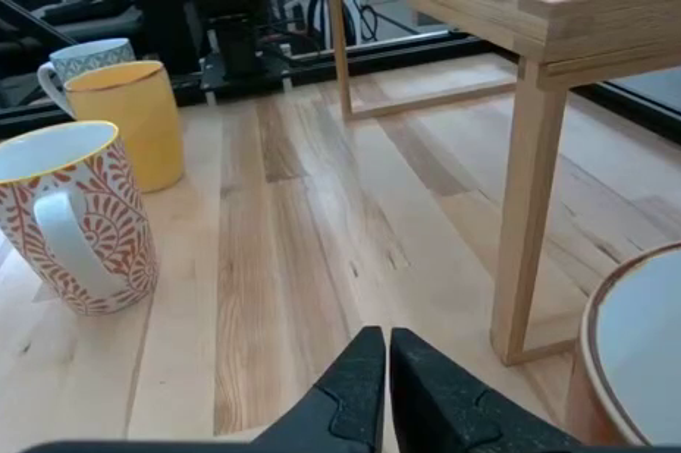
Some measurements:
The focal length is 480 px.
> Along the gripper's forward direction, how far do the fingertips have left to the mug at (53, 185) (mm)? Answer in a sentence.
The axial distance from the jaws to the mug at (53, 185) is 163 millimeters.
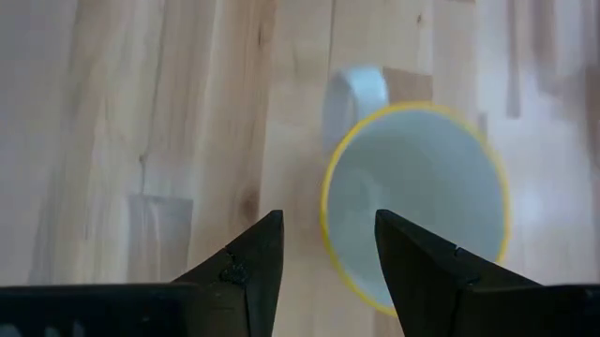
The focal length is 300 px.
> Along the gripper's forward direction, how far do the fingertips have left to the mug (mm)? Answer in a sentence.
The axial distance from the jaws to the mug is 154 millimeters.
